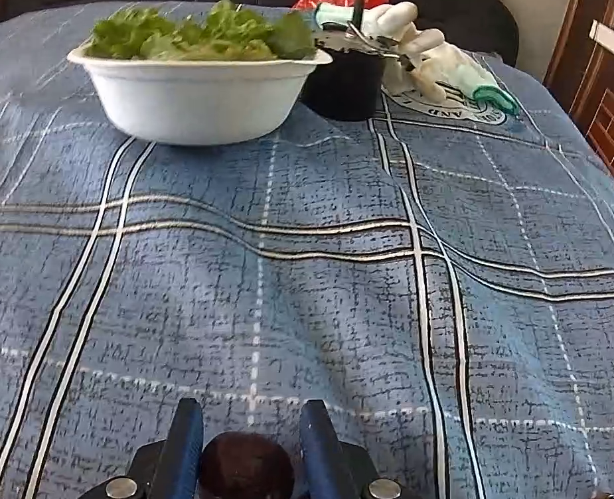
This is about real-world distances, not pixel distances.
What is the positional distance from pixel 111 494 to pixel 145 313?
9.5cm

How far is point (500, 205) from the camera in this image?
228mm

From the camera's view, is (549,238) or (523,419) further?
(549,238)

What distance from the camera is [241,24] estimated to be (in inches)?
9.04

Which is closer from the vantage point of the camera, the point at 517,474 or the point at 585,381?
the point at 517,474

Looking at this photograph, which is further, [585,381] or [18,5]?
[18,5]

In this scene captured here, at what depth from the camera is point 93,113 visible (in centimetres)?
24.9

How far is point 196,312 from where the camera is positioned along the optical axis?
0.152m

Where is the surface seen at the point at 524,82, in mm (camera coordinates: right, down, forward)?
(270, -210, 420)

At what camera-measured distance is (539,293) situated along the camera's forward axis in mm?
183

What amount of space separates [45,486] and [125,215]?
12.7 cm

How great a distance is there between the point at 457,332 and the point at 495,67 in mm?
425

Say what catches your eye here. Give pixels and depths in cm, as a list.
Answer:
- tablecloth [320, 286]: 16.8 cm
- dark plum [247, 476]: 9.7 cm

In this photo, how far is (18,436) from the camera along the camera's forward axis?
0.107m

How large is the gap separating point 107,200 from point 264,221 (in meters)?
0.080

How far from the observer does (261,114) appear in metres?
0.205

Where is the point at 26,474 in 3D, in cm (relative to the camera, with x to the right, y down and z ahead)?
(-9.4, 7.5, 9.8)

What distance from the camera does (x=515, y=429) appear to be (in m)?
0.130
